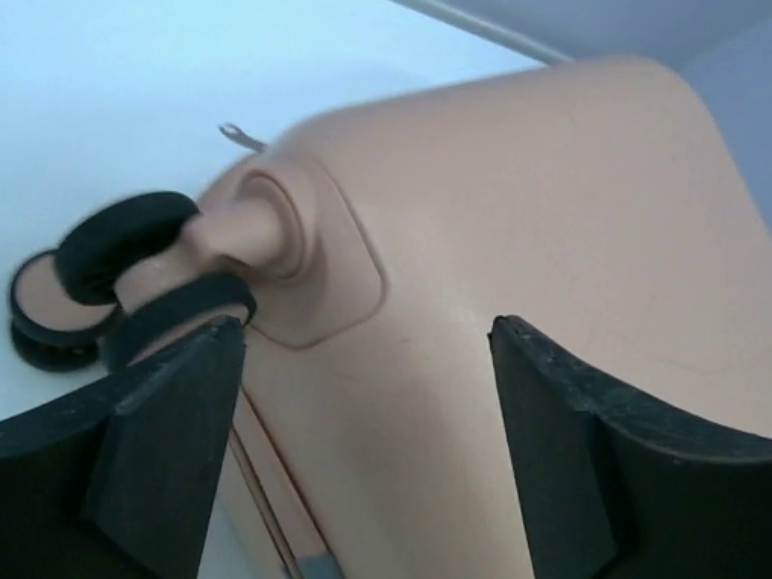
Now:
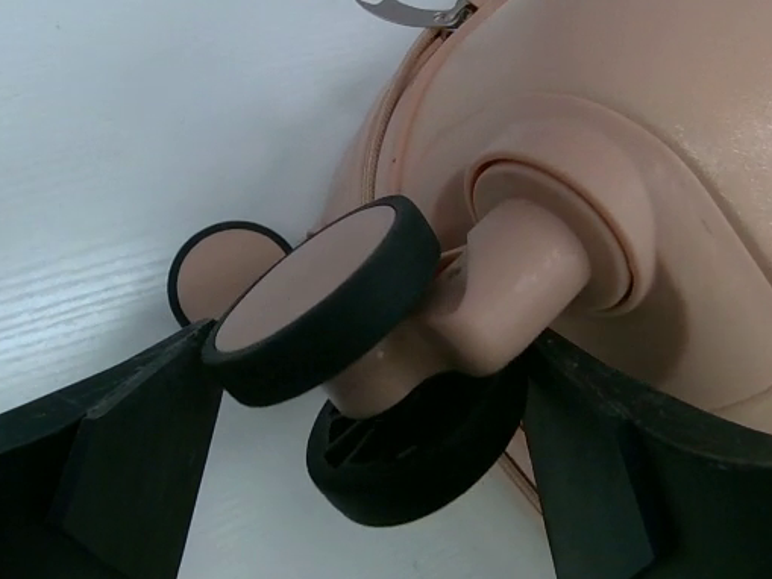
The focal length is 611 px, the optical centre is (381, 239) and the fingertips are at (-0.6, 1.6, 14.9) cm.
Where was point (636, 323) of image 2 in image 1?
[304, 284]
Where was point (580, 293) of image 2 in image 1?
[275, 257]
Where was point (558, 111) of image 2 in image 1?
[286, 160]
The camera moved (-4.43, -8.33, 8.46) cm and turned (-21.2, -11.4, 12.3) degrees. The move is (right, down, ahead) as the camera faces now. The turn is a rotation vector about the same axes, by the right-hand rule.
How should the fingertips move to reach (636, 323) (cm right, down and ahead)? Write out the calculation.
In image 1: (304, 284)
Lens distortion: small
Without the rotation = (304, 284) rotated by (21.2, 11.4, -12.3) degrees = (412, 57)
Shift in y = 57 - 323 = -266 px
Pixels from centre = 57 - 239 = -182 px
Depth = (focal length × move down - pixels from centre × move ahead) / shift = (611 × (-8.33) - (-182) × 8.46) / (-266) = (-5089.63 - (-1539.72)) / (-266) = -3549.91 / (-266) = 13.3 cm
Right of the camera = (x - centre x) × depth / focal length = (636 - 381) × 13.3 / 611 = 5.6 cm
Down from the camera = (y - centre y) × depth / focal length = (323 - 239) × 13.3 / 611 = 1.8 cm
From the fingertips = (right, down, depth) - fingertips = (5.6, 1.8, 13.3) - (-0.6, 1.6, 14.9) = (6.2, 0.2, -1.6) cm
Would the fingertips close on that exact spot? no
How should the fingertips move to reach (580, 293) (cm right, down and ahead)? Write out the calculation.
In image 1: (275, 257)
Lens distortion: small
Without the rotation = (275, 257) rotated by (21.2, 11.4, -12.3) degrees = (377, 35)
Shift in y = 35 - 293 = -258 px
Pixels from centre = 35 - 239 = -204 px
Depth = (focal length × move down - pixels from centre × move ahead) / shift = (611 × (-8.33) - (-204) × 8.46) / (-258) = (-5089.63 - (-1725.84)) / (-258) = -3363.79 / (-258) = 13.0 cm
Right of the camera = (x - centre x) × depth / focal length = (580 - 381) × 13.0 / 611 = 4.2 cm
Down from the camera = (y - centre y) × depth / focal length = (293 - 239) × 13.0 / 611 = 1.1 cm
From the fingertips = (right, down, depth) - fingertips = (4.2, 1.1, 13.0) - (-0.6, 1.6, 14.9) = (4.8, -0.5, -1.9) cm
Would the fingertips close on that exact spot? maybe
